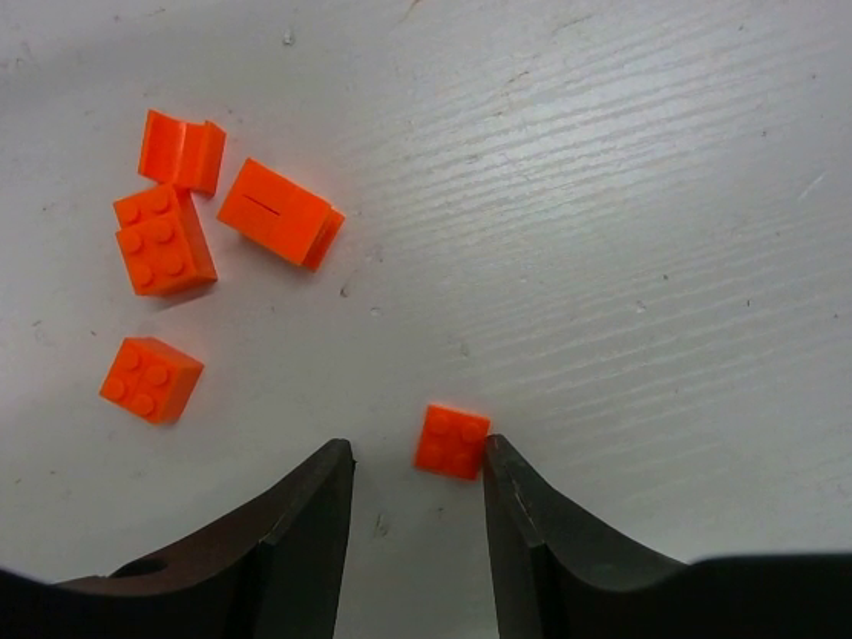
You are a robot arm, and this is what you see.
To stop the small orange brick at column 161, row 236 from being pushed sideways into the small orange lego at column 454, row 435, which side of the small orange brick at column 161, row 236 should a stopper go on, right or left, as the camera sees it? right
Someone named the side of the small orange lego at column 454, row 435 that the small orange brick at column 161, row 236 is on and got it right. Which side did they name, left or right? left
